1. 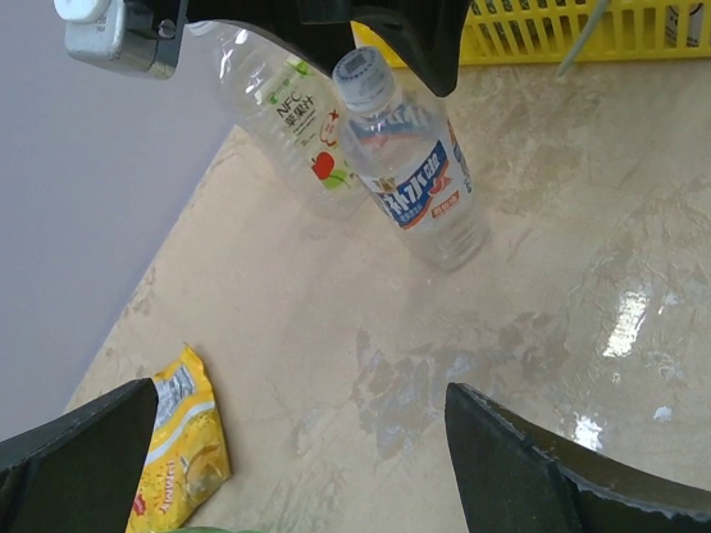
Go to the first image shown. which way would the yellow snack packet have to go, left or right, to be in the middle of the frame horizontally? right
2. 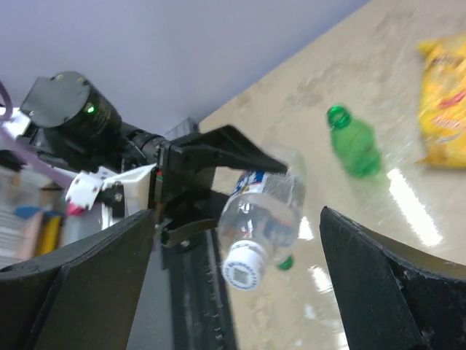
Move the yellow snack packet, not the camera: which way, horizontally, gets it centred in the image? left
